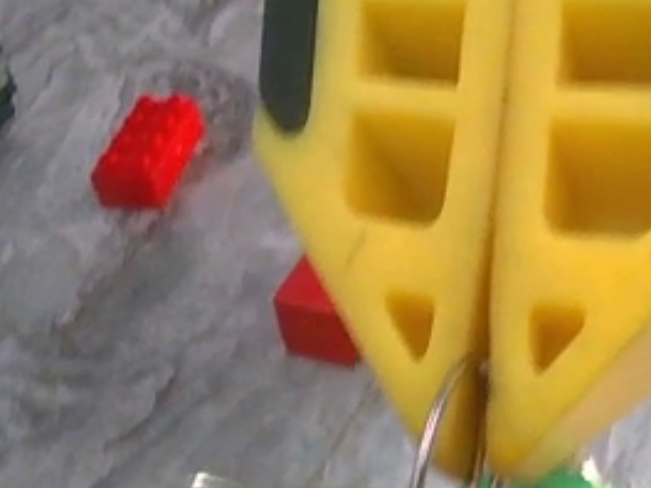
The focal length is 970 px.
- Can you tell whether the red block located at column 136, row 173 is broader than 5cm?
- no
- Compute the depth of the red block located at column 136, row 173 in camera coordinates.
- Estimated at 17.4in.
